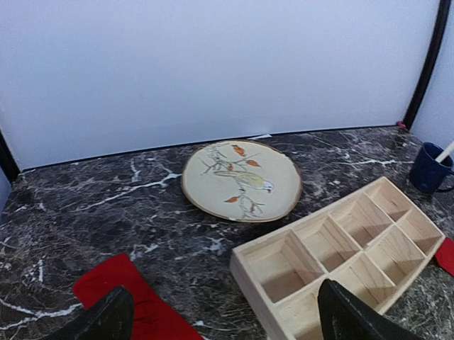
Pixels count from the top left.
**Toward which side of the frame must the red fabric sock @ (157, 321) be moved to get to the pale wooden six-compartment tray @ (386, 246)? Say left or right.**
Right.

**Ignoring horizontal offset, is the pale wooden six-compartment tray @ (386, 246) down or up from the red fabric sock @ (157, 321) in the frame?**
Up.

